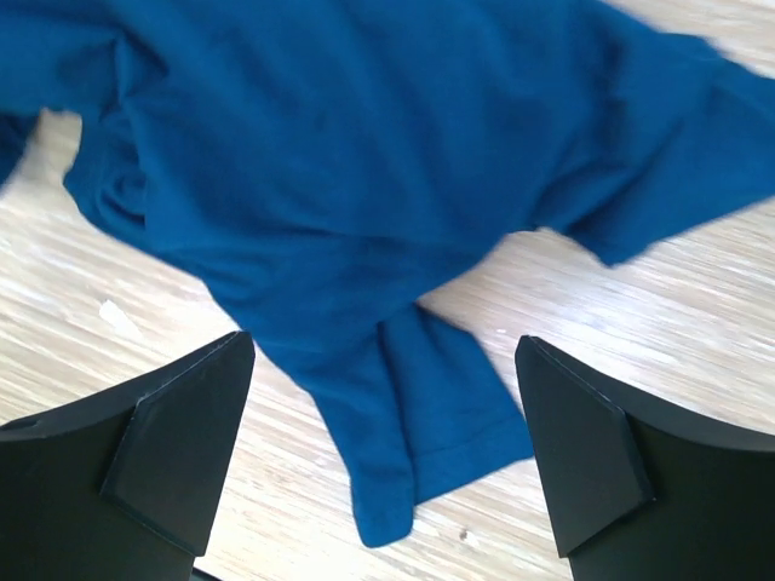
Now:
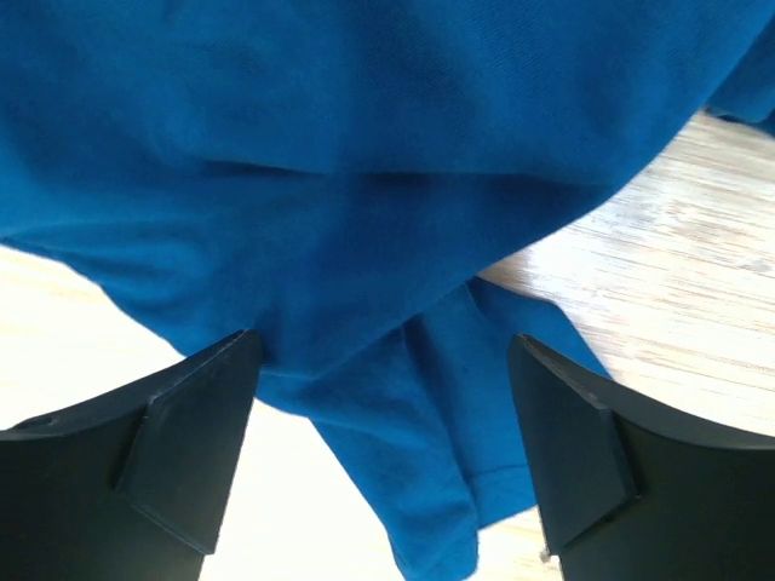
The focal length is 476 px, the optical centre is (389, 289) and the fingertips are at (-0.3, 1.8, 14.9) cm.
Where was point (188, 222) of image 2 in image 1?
[267, 252]
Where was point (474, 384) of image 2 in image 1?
[418, 381]
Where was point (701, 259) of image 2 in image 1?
[560, 316]
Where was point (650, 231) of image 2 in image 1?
[528, 295]
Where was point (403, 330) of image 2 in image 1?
[376, 330]
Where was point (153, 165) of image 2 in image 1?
[254, 218]
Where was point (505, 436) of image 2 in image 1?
[437, 424]
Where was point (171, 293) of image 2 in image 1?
[246, 295]
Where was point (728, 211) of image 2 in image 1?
[572, 287]
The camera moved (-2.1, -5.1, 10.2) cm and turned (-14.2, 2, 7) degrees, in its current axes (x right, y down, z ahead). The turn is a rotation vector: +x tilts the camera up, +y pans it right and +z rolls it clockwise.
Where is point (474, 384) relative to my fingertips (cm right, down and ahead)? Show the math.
Match in image 1: (418, 381)
Lens distortion: small
Without the rotation = (418, 381) rotated by (14.2, -2, -7) degrees = (405, 259)
Parallax in y = 259 - 384 = -125 px
Pixels from centre = 259 - 289 = -30 px
Depth = (focal length * move down - pixels from centre * move ahead) / parallax = (476 * (-5.1) - (-30) * 10.2) / (-125) = (-2427.6 - (-306)) / (-125) = -2121.6 / (-125) = 17.0 cm
Right of the camera = (x - centre x) * depth / focal length = (474 - 389) * 17.0 / 476 = 3.0 cm
Down from the camera = (y - centre y) * depth / focal length = (384 - 289) * 17.0 / 476 = 3.4 cm
Offset = (right, down, depth) - fingertips = (3.0, 3.4, 17.0) - (-0.3, 1.8, 14.9) = (3.3, 1.6, 2.1) cm
Between the fingers? no
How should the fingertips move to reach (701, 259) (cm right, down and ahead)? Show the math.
Match in image 1: (560, 316)
Lens distortion: small
Without the rotation = (560, 316) rotated by (14.2, -2, -7) degrees = (540, 177)
Parallax in x = 540 - 701 = -161 px
Pixels from centre = 540 - 389 = 151 px
Depth = (focal length * move right - pixels from centre * move ahead) / parallax = (476 * (-2.1) - 151 * 10.2) / (-161) = (-999.6 - 1540.2) / (-161) = -2539.8 / (-161) = 15.8 cm
Right of the camera = (x - centre x) * depth / focal length = (701 - 389) * 15.8 / 476 = 10.4 cm
Down from the camera = (y - centre y) * depth / focal length = (259 - 289) * 15.8 / 476 = -1.0 cm
Offset = (right, down, depth) - fingertips = (10.4, -1.0, 15.8) - (-0.3, 1.8, 14.9) = (10.7, -2.8, 0.9) cm
Between the fingers? no
